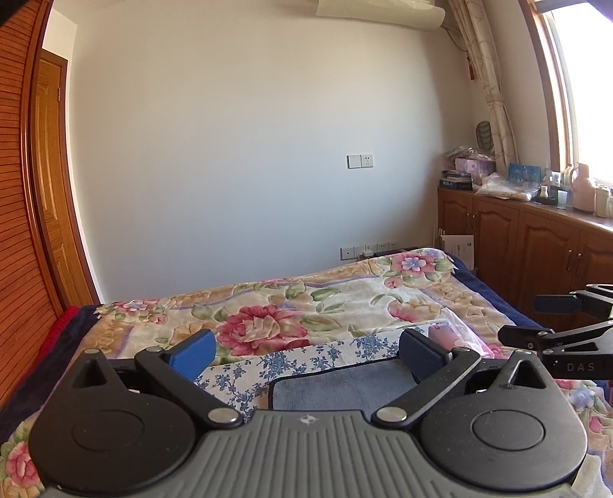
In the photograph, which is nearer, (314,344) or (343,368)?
(343,368)

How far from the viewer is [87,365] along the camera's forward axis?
0.072 meters

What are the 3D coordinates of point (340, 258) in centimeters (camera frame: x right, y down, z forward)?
(20.7, -4.2, 188.5)

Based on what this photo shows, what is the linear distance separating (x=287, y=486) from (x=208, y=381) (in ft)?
2.050

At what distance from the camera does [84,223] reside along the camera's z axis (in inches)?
57.98

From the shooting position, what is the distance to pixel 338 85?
1515 millimetres

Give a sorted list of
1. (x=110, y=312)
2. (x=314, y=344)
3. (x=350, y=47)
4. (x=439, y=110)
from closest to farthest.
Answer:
1. (x=314, y=344)
2. (x=110, y=312)
3. (x=350, y=47)
4. (x=439, y=110)

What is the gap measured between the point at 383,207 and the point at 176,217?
1.329 m

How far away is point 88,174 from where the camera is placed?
1.376m

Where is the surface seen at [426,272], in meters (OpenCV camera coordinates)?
(0.442, 0.027, 1.020)

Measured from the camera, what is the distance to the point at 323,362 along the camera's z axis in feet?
2.022

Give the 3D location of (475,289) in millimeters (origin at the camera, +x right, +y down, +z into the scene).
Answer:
(570, 85, 862)

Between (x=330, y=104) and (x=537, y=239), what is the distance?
1.390 meters

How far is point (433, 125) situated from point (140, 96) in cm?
194.9

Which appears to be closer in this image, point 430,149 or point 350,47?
point 350,47

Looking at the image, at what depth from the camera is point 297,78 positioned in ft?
4.791

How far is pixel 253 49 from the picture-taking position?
1.341 m

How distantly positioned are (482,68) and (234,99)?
1.583 m

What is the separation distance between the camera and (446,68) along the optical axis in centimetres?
154.0

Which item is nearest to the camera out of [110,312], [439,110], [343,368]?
[343,368]

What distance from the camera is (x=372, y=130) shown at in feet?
5.392

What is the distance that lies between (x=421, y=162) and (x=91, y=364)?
6.622ft
